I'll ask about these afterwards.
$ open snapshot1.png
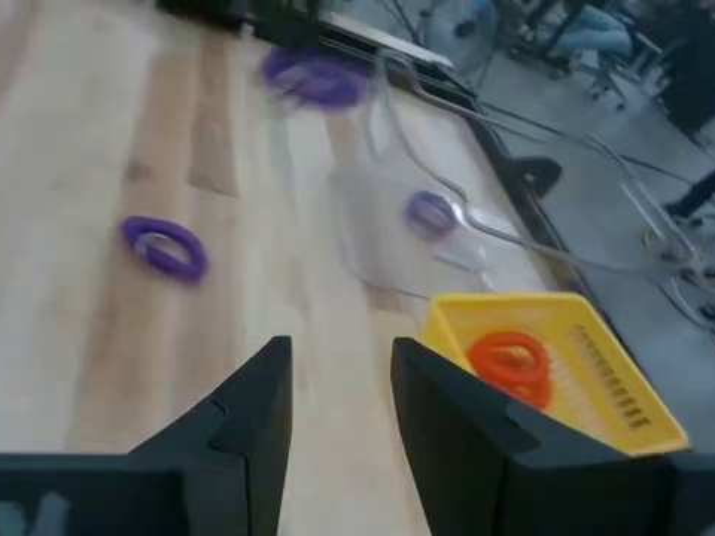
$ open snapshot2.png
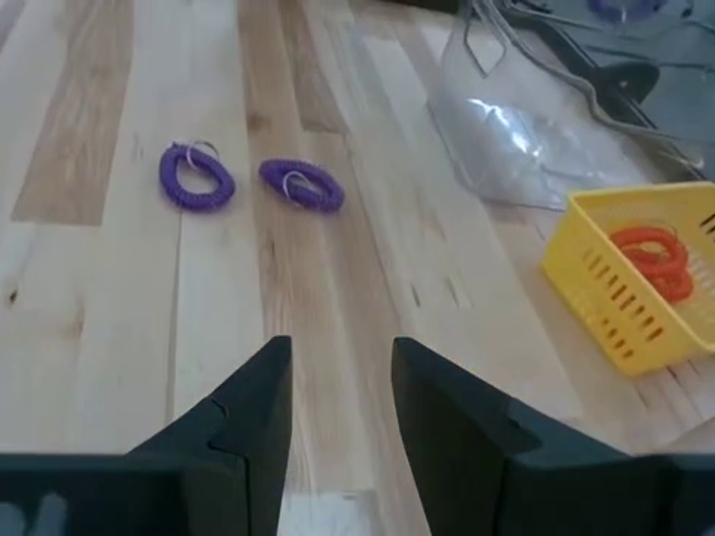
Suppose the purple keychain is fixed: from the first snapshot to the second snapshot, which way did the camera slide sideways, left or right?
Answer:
left
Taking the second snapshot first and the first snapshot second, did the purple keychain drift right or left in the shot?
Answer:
left
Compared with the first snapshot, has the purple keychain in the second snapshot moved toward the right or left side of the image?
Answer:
right
